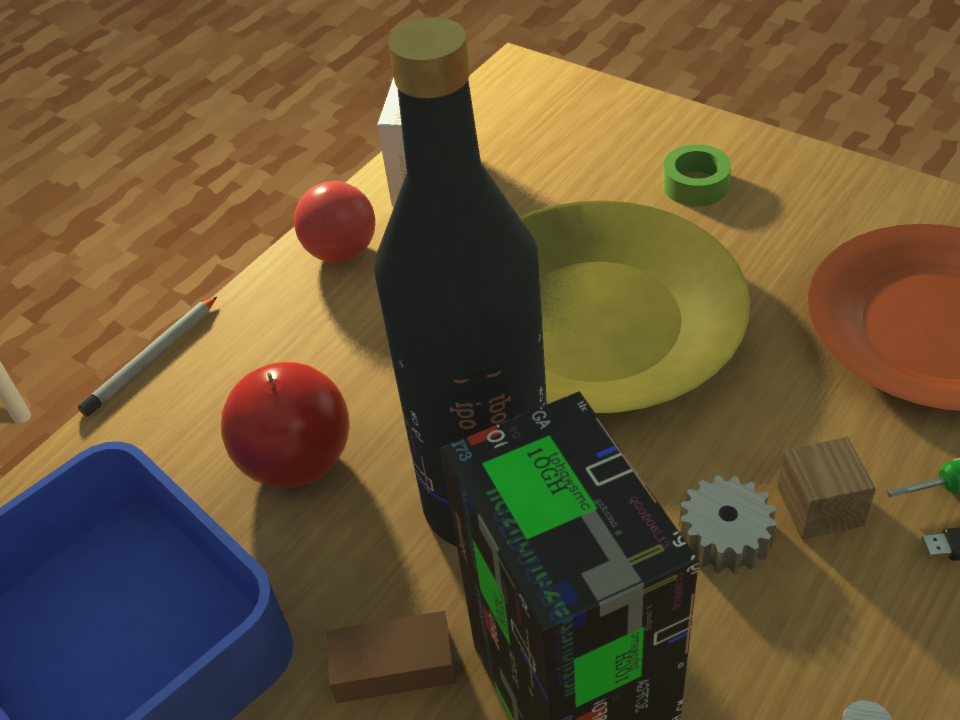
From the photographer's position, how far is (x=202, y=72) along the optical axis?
2.426 m

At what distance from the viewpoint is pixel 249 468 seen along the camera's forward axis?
2.078 feet

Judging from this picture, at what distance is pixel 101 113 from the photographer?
7.711 ft

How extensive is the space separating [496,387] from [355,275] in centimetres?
28.7

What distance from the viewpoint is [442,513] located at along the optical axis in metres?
0.612

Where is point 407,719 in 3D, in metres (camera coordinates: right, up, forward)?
(-0.036, -0.181, 0.563)

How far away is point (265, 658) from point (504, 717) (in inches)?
4.87

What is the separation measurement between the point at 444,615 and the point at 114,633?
183 mm

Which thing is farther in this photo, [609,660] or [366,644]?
[366,644]

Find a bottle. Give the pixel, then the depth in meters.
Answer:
(453, 269), 0.481 meters

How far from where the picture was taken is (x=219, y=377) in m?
0.733

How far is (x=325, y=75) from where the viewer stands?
7.805ft

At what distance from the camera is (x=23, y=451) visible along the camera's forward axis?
173.7 cm

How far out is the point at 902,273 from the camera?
740 mm

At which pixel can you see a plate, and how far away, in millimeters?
(633, 303), 743 millimeters

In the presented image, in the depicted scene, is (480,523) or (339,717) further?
(339,717)

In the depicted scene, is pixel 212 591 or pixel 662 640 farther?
pixel 212 591

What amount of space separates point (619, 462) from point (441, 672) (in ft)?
0.590

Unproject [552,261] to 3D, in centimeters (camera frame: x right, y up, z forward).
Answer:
(5.0, 6.8, 77.3)
